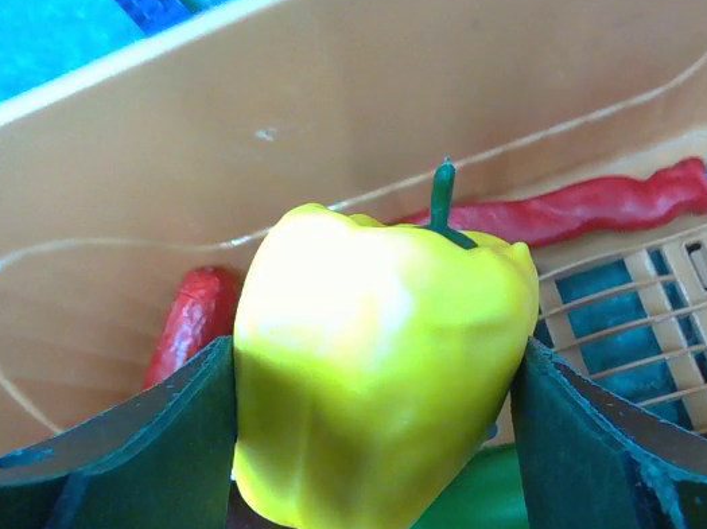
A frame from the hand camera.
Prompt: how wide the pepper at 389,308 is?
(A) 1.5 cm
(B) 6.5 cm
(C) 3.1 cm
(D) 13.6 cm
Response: B

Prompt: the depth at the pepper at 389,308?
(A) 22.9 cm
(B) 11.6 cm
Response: B

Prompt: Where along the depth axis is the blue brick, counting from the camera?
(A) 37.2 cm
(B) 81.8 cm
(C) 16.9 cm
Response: A

